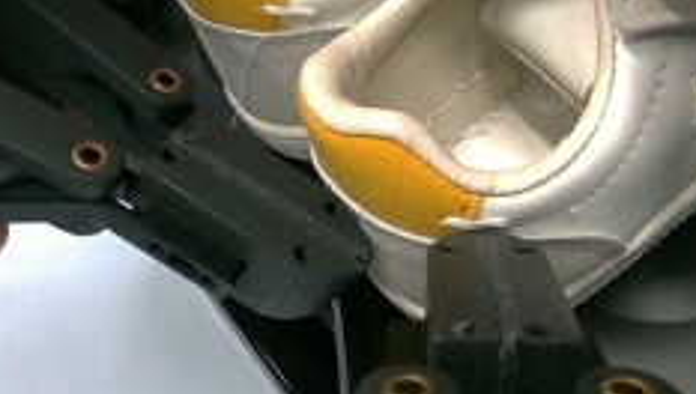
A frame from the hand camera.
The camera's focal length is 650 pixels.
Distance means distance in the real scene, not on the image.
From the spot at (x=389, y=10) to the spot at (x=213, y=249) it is 0.06 m.
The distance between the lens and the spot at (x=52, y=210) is 0.11 m.
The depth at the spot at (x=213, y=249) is 0.12 m.
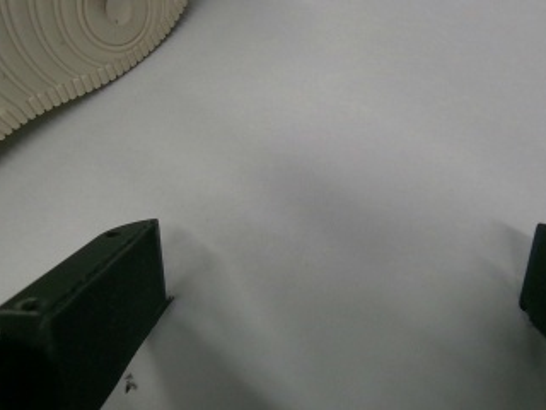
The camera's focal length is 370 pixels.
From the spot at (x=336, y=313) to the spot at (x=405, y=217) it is 0.03 m.
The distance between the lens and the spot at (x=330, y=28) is 0.14 m.
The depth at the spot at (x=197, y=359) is 0.09 m.
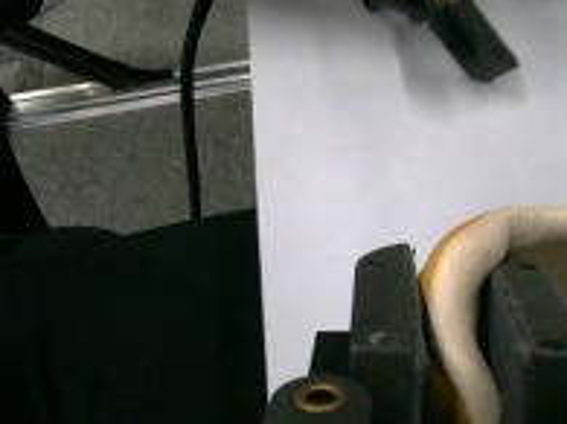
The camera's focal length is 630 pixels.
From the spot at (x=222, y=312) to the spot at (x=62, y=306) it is 0.08 m.
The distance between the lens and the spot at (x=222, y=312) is 0.34 m.
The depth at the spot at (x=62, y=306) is 0.35 m.
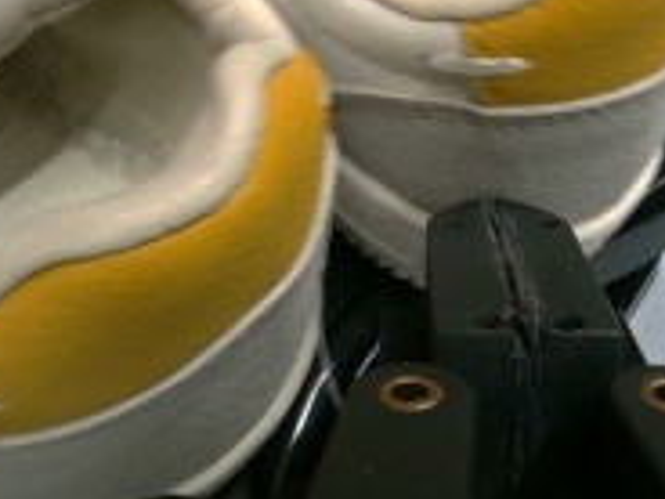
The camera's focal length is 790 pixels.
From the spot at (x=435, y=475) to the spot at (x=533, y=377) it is 0.02 m.
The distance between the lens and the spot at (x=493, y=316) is 0.08 m.
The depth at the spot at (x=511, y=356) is 0.08 m.
